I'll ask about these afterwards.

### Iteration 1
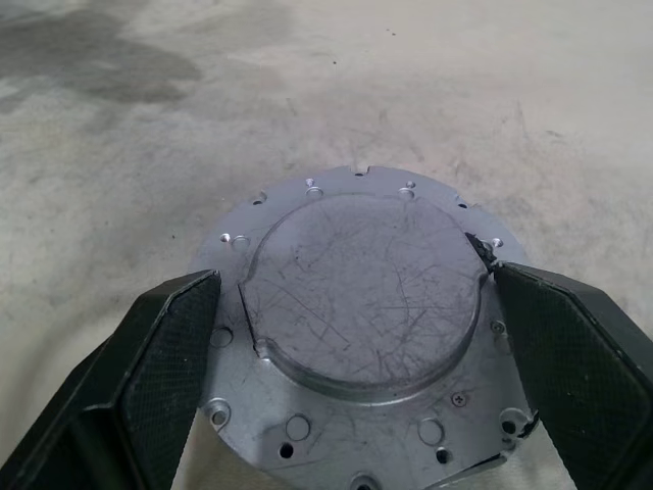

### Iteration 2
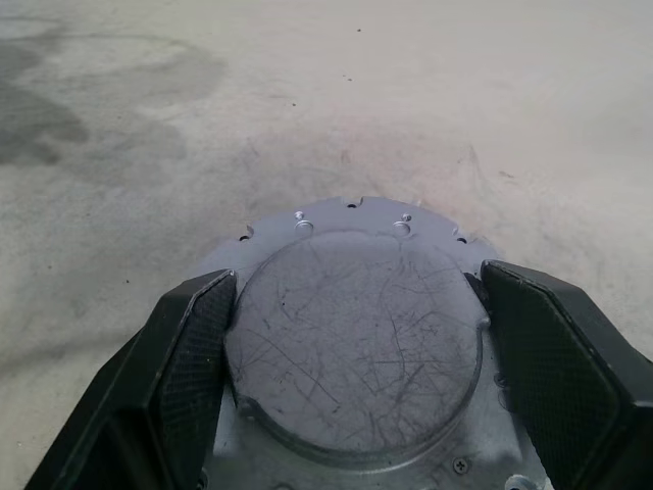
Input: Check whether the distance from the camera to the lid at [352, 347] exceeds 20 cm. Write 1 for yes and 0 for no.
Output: 0
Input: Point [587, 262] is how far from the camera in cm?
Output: 14.1
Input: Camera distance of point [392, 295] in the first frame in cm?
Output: 9.6
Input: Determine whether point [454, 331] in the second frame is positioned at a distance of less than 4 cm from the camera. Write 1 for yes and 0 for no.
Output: 0
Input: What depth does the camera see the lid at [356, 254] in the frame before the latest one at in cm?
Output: 10.4
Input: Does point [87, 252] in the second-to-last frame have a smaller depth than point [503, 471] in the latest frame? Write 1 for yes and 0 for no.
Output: 0
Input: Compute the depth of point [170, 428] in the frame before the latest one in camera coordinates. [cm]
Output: 7.0
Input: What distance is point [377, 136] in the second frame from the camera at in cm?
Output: 18.8
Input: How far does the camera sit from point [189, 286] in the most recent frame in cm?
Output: 8.5
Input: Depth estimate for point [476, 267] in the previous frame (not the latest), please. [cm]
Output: 10.1
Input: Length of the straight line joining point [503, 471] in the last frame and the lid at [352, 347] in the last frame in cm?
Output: 3.7
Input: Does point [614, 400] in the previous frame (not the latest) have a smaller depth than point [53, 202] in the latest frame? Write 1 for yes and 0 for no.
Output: 1
